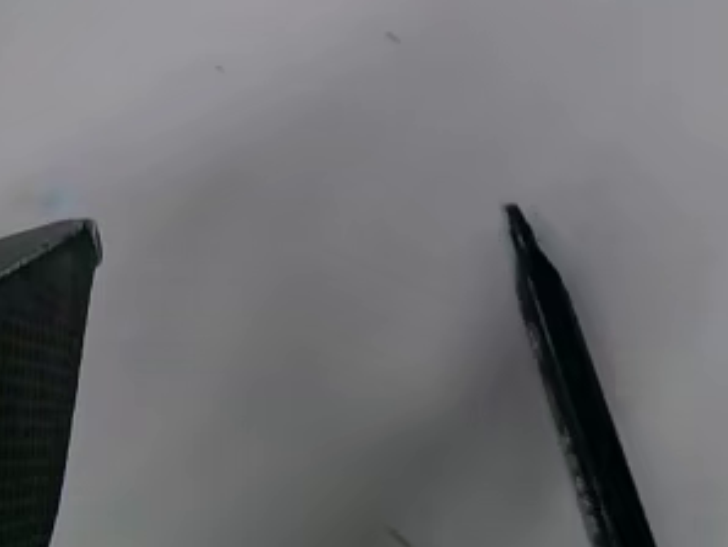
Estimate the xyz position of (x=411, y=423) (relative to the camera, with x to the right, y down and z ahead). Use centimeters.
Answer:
(0.9, 2.9, 19.5)

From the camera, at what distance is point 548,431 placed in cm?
19.9

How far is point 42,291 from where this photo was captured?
8.3cm

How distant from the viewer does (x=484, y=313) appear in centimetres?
21.0

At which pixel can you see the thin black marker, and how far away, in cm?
[592, 457], 18.9 cm

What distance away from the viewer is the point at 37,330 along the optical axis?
0.270 ft

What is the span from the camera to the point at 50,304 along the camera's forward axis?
0.085 m

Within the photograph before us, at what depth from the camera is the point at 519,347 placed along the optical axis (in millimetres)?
207

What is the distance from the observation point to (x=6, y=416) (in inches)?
2.93

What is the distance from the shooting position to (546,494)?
0.193 m

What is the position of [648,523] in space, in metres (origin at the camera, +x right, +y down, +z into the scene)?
(0.052, 0.046, 0.185)
